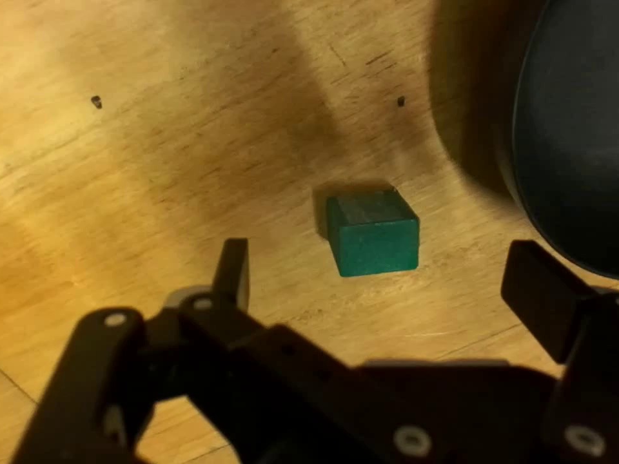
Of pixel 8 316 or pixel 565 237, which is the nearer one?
pixel 565 237

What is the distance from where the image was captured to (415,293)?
295 millimetres

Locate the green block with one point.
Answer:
(373, 240)

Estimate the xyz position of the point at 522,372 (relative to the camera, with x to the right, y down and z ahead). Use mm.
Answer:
(43, 28, 97)

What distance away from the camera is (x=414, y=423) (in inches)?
2.81

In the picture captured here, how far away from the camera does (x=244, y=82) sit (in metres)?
0.237

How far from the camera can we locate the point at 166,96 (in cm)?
23.6

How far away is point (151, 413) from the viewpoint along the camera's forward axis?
112 mm

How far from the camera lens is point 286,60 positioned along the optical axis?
0.773 ft

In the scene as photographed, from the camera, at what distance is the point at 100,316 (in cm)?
10.4

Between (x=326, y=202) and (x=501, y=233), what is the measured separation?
10.8 centimetres

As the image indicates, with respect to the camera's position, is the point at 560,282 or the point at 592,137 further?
the point at 592,137

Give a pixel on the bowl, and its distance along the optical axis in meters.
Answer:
(602, 174), 0.259 meters

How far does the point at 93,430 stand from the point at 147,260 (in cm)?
20.0

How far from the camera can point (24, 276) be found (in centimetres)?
26.3

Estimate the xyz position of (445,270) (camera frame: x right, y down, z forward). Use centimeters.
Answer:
(8.2, 2.4, 29.1)

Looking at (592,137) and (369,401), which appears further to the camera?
(592,137)

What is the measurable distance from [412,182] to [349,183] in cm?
3.6

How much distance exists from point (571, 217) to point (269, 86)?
165mm
